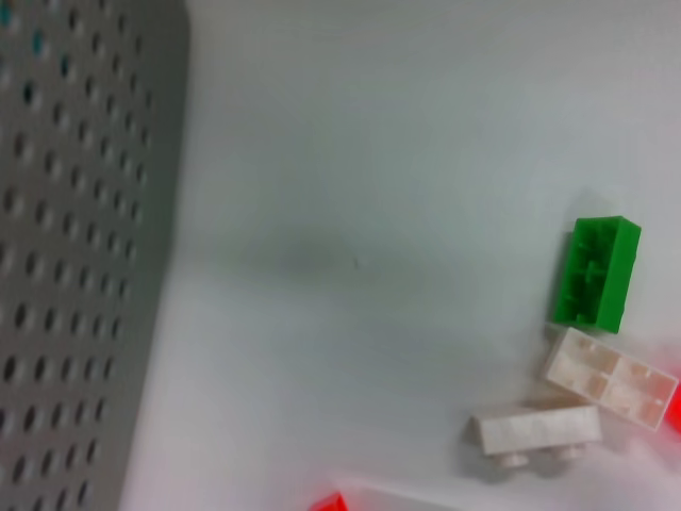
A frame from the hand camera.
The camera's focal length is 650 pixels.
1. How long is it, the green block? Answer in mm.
That's around 32 mm.
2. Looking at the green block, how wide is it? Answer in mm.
Maybe 20 mm.
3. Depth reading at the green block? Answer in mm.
It's roughly 182 mm from the lens.
